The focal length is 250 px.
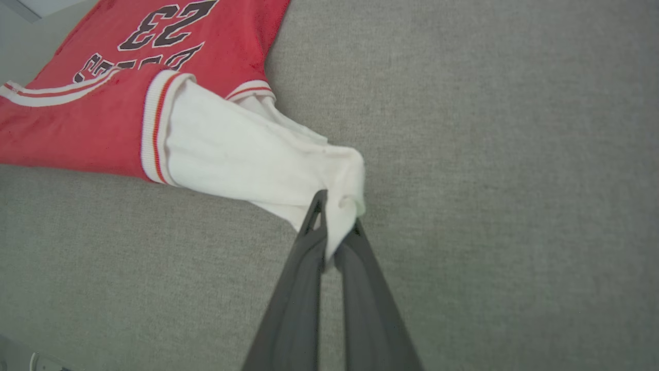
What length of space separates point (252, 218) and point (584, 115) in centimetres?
21.9

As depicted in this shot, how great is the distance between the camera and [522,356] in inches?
4.65

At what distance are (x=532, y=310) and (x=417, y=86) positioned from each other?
14.7cm

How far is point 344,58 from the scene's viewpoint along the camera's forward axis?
196 mm

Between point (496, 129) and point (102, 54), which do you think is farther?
point (102, 54)

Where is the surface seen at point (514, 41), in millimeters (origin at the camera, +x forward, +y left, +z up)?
(175, -134, 100)

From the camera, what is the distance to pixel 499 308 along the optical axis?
12.7 cm

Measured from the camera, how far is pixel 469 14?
19.2 cm

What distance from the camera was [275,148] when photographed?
13.7cm

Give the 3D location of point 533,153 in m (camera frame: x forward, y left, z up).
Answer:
(0.145, -0.121, 0.017)

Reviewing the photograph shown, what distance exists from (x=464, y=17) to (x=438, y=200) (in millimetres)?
151

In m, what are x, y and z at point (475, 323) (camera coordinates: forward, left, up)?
(0.128, -0.077, -0.074)

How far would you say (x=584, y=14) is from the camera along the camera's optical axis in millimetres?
175

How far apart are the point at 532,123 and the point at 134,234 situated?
28.6cm

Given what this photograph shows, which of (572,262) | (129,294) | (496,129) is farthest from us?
(129,294)

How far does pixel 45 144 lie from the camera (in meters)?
0.200

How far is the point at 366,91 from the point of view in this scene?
0.181 metres

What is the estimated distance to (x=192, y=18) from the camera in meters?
0.243

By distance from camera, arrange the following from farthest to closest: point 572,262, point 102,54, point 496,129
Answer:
1. point 102,54
2. point 496,129
3. point 572,262

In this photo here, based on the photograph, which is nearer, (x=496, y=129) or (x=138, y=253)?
(x=496, y=129)

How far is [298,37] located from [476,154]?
0.559ft

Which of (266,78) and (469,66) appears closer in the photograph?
(469,66)

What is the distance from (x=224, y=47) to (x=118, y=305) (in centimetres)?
21.8
